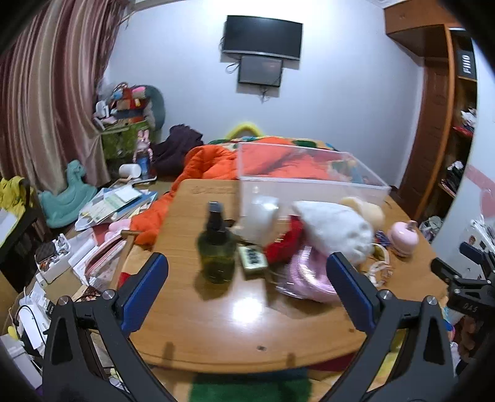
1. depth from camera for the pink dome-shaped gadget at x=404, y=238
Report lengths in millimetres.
About 223 millimetres.
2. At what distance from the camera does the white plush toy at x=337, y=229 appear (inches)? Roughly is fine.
Looks like 7 inches.
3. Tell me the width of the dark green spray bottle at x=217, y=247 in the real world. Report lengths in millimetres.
Looks like 38 millimetres.
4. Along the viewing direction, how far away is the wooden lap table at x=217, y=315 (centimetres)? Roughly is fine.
Its depth is about 16 centimetres.
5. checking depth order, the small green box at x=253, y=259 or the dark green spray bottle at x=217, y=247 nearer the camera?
The closer one is the dark green spray bottle.
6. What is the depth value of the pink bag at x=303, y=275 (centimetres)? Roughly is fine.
The pink bag at x=303, y=275 sits about 17 centimetres away.
